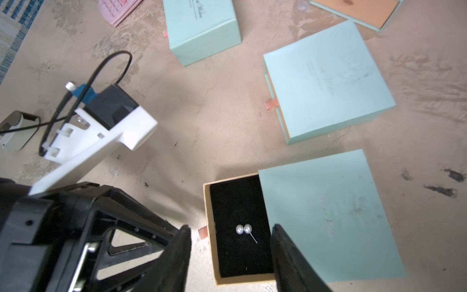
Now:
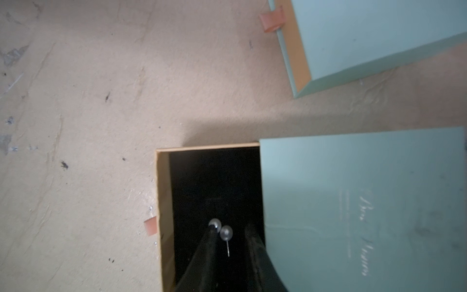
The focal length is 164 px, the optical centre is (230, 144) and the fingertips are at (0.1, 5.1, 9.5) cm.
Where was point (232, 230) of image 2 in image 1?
[251, 227]
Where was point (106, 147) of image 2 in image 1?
[173, 174]
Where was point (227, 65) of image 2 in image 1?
[246, 126]
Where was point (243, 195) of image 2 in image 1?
[255, 206]
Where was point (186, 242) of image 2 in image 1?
[224, 242]
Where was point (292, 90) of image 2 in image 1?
[285, 140]
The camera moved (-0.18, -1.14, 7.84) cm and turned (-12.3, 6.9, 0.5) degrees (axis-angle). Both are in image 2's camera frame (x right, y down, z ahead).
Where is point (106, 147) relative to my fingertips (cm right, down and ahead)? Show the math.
In image 1: (173, 174)
Lens distortion: small
With the camera's turn undone = (173, 174) rotated by (12.3, -6.9, -0.5) degrees = (151, 140)
Shift in x = 151 - 106 = 45 px
Pixels from centre = 151 - 230 = -79 px
Depth = (focal length * move right - pixels from centre * move ahead) / shift = (164 * (-0.18) - (-79) * 7.84) / 45 = (-29.52 - (-619.36)) / 45 = 589.84 / 45 = 13.1 cm
Right of the camera = (x - centre x) * depth / focal length = (106 - 230) * 13.1 / 164 = -9.9 cm
Down from the camera = (y - centre y) * depth / focal length = (147 - 144) * 13.1 / 164 = 0.2 cm
Offset = (right, down, depth) - fingertips = (-9.9, 0.2, 13.1) - (0.1, 5.1, 9.5) = (-10.0, -4.9, 3.6) cm
Between the fingers? no
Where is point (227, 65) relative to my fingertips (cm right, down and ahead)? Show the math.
In image 1: (246, 126)
Lens distortion: small, but non-square pixels can throw off triangulation
Estimated depth: about 12.3 cm
Right of the camera: about -0.2 cm
Down from the camera: about -5.5 cm
Offset = (right, down, depth) - fingertips = (-0.2, -5.5, 12.3) - (0.1, 5.1, 9.5) = (-0.3, -10.6, 2.8) cm
Between the fingers? no
